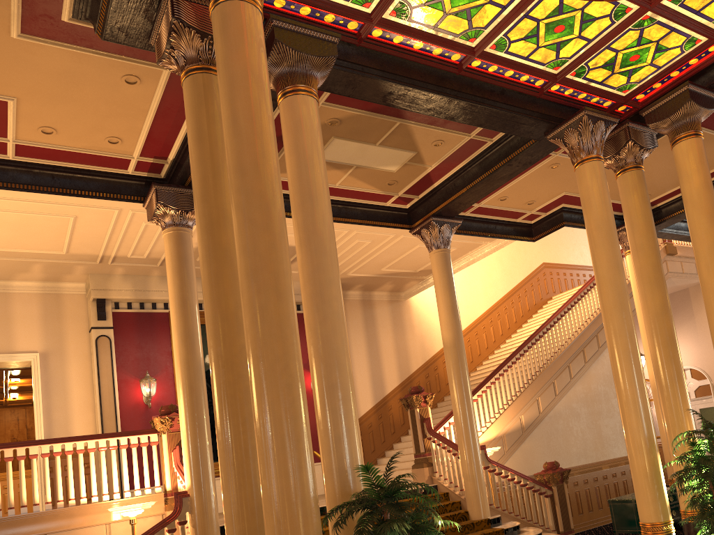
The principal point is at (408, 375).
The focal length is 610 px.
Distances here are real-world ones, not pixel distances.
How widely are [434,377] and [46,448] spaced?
9.93 meters

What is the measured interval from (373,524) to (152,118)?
538cm

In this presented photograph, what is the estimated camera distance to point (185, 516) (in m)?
7.23

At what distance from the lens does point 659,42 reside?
671 cm

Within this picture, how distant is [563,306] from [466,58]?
7.87 m

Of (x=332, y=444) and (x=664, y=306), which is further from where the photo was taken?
(x=664, y=306)

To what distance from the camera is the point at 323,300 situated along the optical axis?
5029 millimetres

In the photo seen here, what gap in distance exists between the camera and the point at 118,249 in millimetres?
10386

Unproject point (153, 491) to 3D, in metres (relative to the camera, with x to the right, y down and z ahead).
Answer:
(-4.76, 2.21, 11.56)

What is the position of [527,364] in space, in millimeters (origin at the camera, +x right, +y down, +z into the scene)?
(2544, -223, 12579)

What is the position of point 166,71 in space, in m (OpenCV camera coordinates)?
(-2.39, -3.00, 5.97)

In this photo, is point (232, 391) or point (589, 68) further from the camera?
point (589, 68)

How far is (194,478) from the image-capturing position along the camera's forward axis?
729 cm

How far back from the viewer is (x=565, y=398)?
1307 cm

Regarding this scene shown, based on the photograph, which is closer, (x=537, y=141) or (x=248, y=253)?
(x=248, y=253)

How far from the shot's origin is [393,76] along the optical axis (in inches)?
246

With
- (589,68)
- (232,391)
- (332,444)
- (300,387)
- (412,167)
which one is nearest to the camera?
(300,387)

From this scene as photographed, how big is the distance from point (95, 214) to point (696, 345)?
15.8m

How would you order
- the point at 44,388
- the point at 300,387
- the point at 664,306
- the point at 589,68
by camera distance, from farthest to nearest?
1. the point at 44,388
2. the point at 664,306
3. the point at 589,68
4. the point at 300,387

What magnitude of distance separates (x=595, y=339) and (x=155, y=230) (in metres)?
9.51

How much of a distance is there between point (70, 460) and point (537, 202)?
27.6 ft

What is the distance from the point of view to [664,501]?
22.8ft

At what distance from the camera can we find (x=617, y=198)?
11265mm
